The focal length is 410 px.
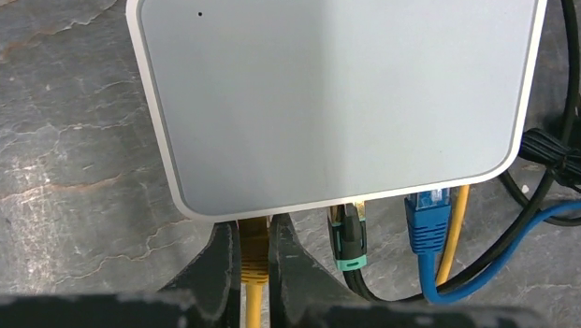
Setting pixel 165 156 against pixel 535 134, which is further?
pixel 535 134

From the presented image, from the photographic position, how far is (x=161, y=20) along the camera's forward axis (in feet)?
0.309

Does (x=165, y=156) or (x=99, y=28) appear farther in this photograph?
(x=99, y=28)

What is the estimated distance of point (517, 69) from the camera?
4.41 inches

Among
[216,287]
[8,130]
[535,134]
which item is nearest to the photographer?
[216,287]

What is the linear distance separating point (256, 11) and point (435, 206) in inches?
3.50

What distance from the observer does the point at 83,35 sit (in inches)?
7.37

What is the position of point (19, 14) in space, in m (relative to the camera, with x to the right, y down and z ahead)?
(-0.123, -0.068, 0.176)

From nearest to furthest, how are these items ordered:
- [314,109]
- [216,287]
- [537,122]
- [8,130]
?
[216,287] → [314,109] → [8,130] → [537,122]

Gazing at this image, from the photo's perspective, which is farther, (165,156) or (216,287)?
(165,156)

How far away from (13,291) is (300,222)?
0.487 ft

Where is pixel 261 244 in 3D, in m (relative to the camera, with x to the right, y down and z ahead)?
(-0.008, 0.022, 0.110)

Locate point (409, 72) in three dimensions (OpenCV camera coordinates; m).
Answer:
(0.031, -0.024, 0.108)

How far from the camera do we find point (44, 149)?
0.181 meters

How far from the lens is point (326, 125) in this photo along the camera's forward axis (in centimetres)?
11.1

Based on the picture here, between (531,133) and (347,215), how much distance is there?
0.723ft

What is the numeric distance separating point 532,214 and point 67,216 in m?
0.306

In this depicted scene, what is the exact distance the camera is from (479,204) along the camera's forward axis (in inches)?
11.59

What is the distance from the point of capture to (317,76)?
10.5 centimetres

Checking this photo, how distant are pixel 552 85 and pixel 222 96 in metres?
0.311

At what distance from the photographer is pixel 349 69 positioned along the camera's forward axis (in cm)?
10.5

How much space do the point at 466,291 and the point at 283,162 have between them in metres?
0.222

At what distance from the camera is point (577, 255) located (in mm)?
340
